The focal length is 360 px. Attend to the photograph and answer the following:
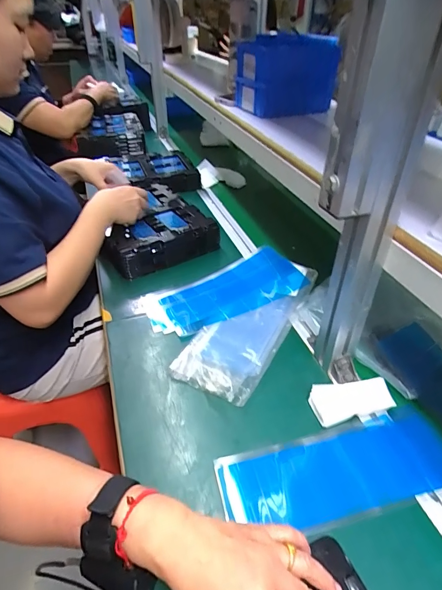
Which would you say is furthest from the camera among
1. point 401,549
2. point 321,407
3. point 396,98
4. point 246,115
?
point 246,115

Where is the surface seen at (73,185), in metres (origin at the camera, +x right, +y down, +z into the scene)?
(-0.341, -0.253, 0.844)

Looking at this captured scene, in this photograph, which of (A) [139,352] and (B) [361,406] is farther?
(A) [139,352]

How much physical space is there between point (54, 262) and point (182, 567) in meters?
0.48

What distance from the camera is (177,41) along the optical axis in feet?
4.10

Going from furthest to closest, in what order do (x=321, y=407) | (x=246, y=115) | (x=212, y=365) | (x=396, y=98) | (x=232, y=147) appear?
(x=232, y=147)
(x=246, y=115)
(x=212, y=365)
(x=321, y=407)
(x=396, y=98)

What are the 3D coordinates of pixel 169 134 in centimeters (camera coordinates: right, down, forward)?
(-18.9, -59.0, 134.6)

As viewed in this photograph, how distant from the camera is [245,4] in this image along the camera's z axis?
2.595ft

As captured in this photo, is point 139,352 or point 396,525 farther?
point 139,352

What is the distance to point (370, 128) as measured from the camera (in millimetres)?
318

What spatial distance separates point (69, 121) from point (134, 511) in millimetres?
1224

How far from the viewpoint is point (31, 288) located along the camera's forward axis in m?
0.55

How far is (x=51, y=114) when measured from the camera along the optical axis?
111.6 cm

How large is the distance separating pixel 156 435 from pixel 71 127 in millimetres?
1134

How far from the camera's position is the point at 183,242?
0.71m

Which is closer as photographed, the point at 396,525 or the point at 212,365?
the point at 396,525

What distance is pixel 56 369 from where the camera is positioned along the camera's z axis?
2.346 ft

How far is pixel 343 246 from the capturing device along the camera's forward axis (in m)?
0.43

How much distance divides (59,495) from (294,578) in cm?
20.8

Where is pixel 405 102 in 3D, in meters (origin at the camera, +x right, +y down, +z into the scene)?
(0.159, -0.166, 0.315)

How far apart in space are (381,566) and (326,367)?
0.24 metres

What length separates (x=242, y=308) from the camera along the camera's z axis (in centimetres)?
62.7

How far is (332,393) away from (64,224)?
0.53 meters
